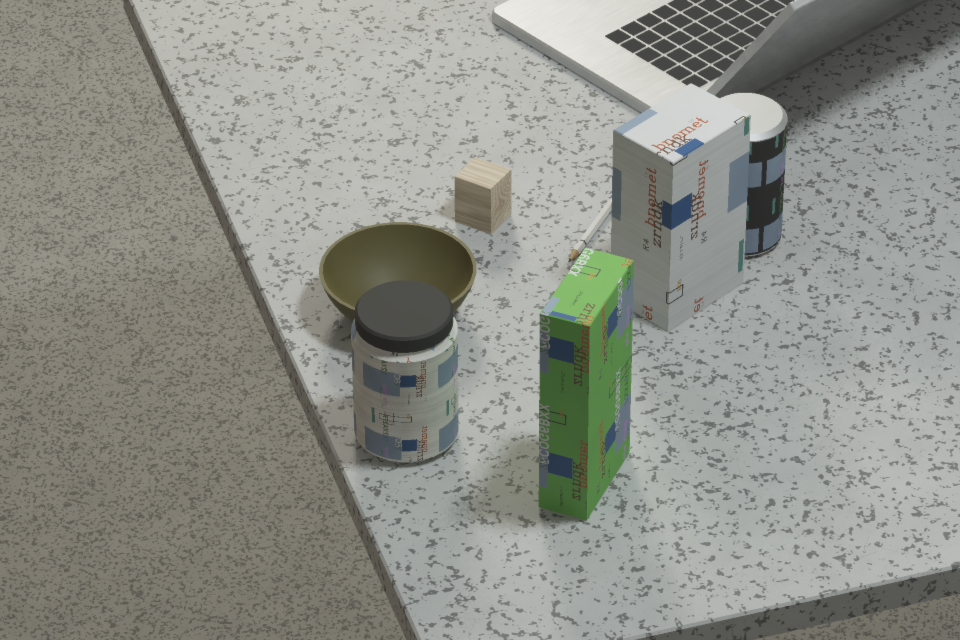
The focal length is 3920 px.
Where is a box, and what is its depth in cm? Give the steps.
Pixel: (585, 383)
Edges: (581, 518), (588, 249)
Apparent span = √((588 − 581)² + (518 − 249)²) = 269 px
Physical span ≈ 20.4 cm
Distance = focal length × physical span / apparent span = 3920 × 20.4 / 269 = 297.3 cm
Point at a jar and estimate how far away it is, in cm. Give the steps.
Pixel: (405, 371)
Edges: (403, 280), (406, 462)
Apparent span = √((406 − 403)² + (462 − 280)²) = 182 px
Physical span ≈ 13.8 cm
Distance = focal length × physical span / apparent span = 3920 × 13.8 / 182 = 297.2 cm
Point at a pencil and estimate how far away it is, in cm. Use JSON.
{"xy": [591, 230], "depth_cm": 320.1}
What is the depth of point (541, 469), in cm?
291.3
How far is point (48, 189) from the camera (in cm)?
443.8
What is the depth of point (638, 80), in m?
3.36
